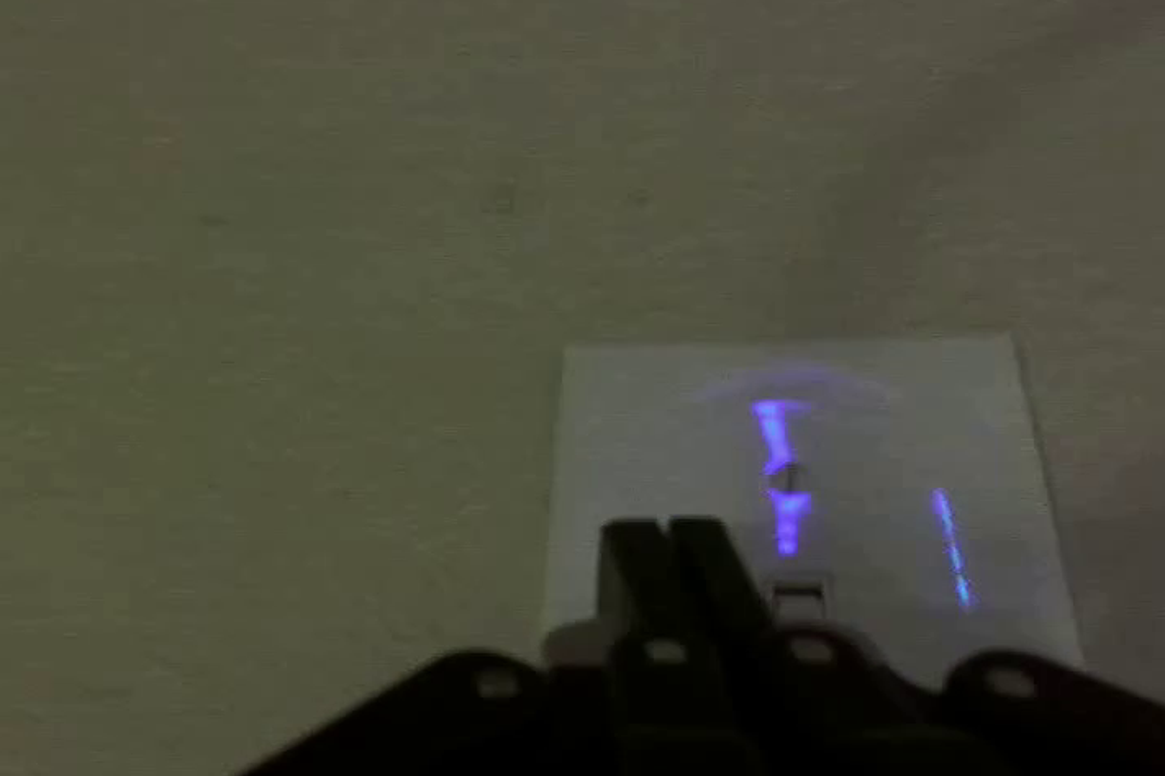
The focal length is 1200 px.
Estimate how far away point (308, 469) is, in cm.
22.8
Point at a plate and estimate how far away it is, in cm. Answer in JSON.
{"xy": [903, 436], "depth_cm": 21.0}
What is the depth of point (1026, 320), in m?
0.22
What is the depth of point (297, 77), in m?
0.29
